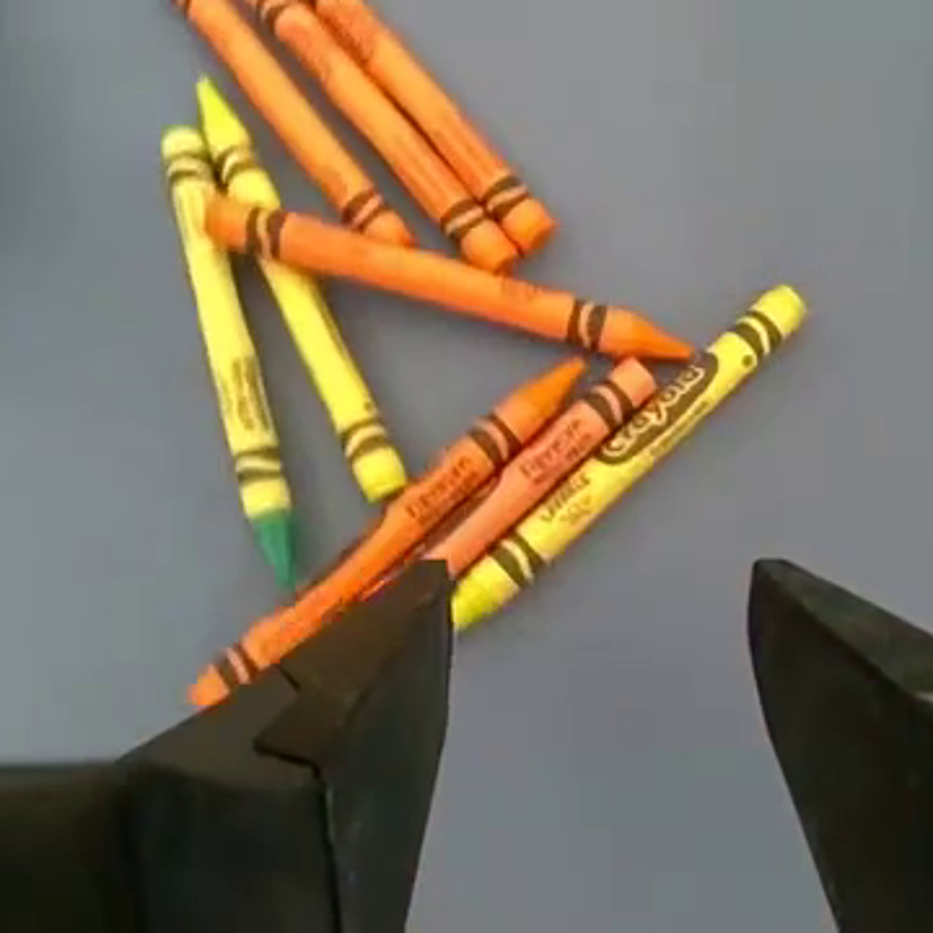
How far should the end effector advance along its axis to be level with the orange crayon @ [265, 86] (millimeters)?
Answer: Around 89 mm
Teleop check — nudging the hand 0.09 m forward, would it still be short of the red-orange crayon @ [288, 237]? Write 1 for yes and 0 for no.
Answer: 0
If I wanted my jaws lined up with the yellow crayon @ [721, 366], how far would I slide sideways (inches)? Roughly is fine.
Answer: 1 in to the right
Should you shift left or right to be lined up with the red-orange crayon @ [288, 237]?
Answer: Left
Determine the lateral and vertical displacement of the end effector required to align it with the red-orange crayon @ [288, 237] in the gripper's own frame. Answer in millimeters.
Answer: 54 mm to the left / 40 mm up
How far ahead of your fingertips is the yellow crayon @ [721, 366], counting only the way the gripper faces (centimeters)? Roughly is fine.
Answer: Around 6 cm
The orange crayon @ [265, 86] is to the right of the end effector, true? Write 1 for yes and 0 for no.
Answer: 0
